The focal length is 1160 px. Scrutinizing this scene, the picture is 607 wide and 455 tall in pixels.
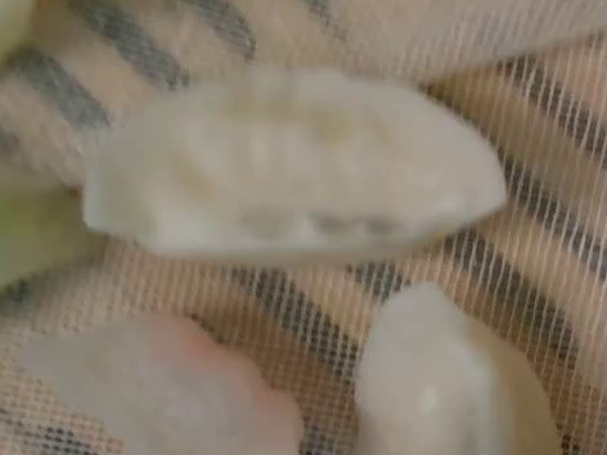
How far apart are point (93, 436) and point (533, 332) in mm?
74

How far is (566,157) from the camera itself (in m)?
0.19

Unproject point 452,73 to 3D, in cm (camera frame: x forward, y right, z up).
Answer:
(19.3, 2.5, 2.5)

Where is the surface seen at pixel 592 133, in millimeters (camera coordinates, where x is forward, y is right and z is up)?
(194, 48, 16)

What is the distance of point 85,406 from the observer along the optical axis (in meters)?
0.19

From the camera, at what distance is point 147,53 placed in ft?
0.64

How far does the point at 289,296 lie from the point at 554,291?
0.04 m

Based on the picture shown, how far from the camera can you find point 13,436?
18.8 cm

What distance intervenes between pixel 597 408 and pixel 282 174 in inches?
2.61

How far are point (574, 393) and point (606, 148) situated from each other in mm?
41

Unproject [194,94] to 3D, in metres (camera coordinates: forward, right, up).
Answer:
(0.180, -0.017, 0.020)

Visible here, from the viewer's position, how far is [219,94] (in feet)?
0.59

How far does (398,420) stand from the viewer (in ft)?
0.58

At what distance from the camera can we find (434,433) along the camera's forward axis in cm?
17.2

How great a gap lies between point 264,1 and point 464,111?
3.8 centimetres

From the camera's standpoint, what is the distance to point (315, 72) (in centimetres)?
18.5

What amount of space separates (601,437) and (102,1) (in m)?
0.11

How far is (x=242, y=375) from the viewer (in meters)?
0.18
